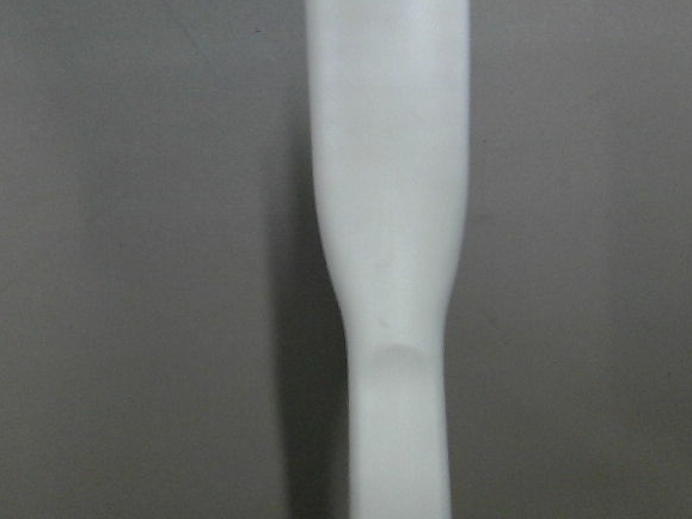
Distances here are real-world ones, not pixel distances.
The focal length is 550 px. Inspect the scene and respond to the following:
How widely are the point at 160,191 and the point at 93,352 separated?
9.4cm

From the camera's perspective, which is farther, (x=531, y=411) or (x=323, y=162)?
(x=531, y=411)

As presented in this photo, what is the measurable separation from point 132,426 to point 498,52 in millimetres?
284

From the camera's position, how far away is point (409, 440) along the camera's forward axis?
140 millimetres

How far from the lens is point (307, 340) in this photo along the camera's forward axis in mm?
304

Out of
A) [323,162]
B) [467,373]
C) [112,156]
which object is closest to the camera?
[323,162]

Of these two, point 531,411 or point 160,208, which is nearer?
point 160,208

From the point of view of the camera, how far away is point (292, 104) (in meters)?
0.293

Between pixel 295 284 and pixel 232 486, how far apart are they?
0.389 ft

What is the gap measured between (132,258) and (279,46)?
13.7cm

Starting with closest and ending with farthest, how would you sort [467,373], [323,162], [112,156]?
[323,162]
[112,156]
[467,373]

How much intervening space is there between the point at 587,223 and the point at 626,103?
6.9cm

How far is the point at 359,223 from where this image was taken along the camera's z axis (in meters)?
0.147

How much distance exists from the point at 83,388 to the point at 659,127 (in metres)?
0.347

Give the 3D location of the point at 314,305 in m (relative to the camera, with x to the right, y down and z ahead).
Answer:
(-0.017, 0.025, 0.302)

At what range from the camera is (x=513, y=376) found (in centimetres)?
31.3

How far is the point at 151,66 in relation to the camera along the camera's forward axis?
28.7cm

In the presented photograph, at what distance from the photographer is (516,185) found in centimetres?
30.4

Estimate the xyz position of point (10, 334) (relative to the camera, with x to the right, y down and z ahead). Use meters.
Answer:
(-0.179, 0.040, 0.294)

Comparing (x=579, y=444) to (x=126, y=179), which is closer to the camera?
(x=126, y=179)

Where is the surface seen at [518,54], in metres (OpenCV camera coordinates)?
(0.093, -0.110, 0.298)

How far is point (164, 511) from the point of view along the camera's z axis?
0.306 metres

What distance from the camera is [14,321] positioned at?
29.4 centimetres
